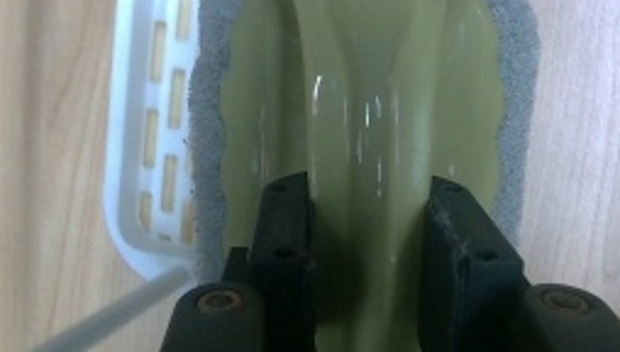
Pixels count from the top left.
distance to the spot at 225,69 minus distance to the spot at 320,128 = 2.4 cm.
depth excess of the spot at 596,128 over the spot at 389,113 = 9.1 cm.
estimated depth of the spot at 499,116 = 11.9 cm.
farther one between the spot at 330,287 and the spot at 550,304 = The spot at 330,287.
